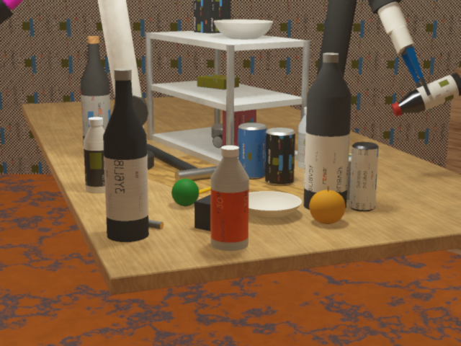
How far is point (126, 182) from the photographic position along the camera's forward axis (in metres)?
1.298

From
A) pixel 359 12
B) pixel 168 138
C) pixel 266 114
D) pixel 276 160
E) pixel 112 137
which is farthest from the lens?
pixel 359 12

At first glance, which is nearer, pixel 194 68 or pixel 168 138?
pixel 168 138

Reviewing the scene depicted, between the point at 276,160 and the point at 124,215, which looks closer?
the point at 124,215

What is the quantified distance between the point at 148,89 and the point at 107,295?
1106mm

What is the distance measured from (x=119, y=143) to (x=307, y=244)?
1.223 ft

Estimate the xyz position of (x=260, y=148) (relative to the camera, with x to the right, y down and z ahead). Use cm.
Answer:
(6.9, -5.7, 171.7)

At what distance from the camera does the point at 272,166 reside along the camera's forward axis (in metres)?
1.671

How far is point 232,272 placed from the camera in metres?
1.240

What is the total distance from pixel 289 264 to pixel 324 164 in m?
0.278

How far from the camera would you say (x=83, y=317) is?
2719 mm

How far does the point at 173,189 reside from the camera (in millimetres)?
1513

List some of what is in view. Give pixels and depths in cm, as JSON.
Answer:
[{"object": "can", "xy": [252, 149], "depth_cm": 171.2}]

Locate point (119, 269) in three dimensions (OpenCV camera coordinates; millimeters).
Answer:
(-178, 155, 1205)

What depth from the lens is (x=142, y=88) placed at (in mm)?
4527

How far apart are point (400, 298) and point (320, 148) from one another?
159.6 cm

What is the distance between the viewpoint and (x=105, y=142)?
129.5cm

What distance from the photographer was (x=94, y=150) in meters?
1.592
